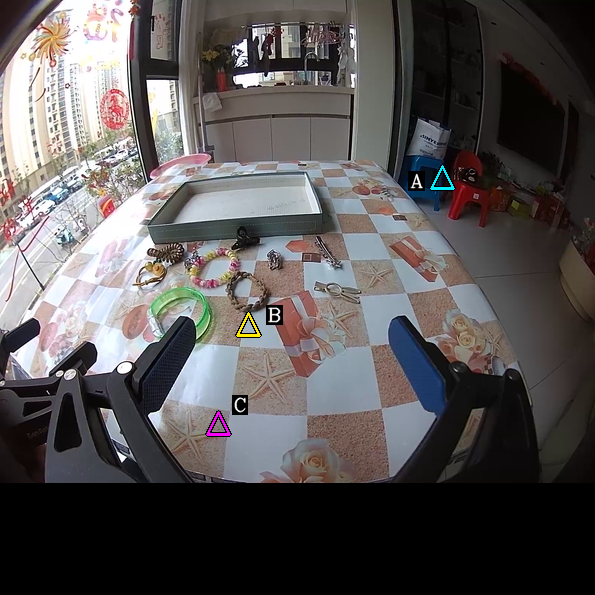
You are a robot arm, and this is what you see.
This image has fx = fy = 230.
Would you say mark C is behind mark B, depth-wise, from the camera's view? no
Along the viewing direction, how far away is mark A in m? The estimated depth of mark A from the camera is 1.568 metres.
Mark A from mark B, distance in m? A straight line from mark A to mark B would be 2.030 metres long.
